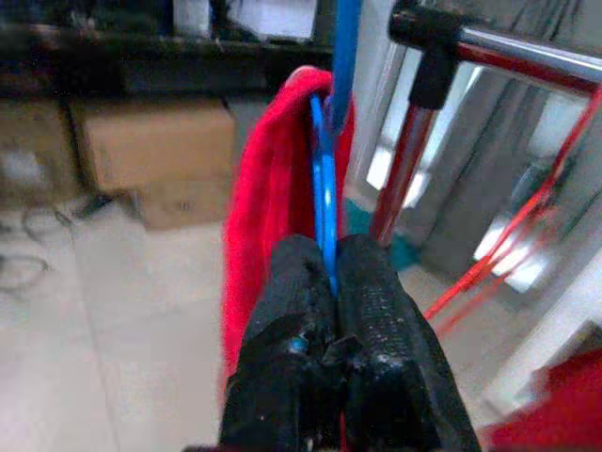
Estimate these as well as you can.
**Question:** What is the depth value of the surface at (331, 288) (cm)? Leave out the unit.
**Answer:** 7.8

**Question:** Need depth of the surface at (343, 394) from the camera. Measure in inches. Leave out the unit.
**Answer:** 2.4

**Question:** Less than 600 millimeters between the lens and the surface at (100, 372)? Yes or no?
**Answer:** No

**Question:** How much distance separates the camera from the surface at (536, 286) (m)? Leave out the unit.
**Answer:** 1.243

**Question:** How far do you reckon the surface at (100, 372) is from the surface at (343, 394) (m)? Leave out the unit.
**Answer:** 1.074

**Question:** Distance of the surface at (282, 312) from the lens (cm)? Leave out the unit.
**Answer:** 6.6

